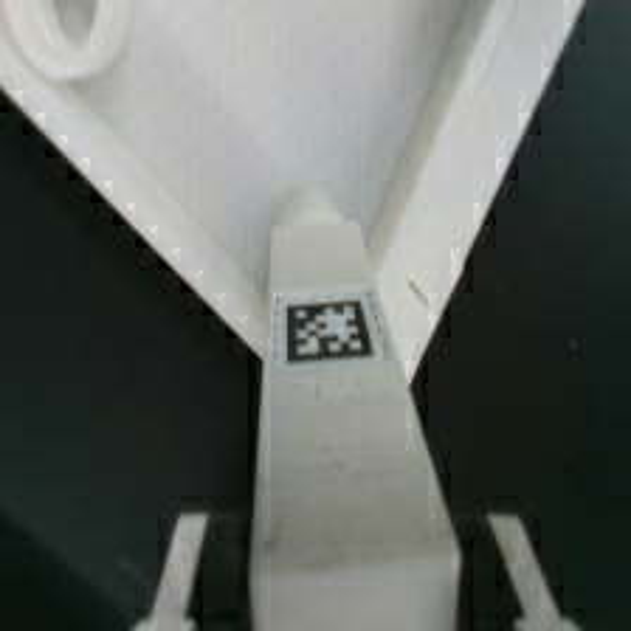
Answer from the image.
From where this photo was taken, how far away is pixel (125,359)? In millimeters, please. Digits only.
195
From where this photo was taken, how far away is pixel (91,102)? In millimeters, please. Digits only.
174
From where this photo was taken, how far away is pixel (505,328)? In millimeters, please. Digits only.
218
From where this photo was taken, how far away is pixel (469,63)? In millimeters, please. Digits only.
166
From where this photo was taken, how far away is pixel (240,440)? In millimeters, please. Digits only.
209
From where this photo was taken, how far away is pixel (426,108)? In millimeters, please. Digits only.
182
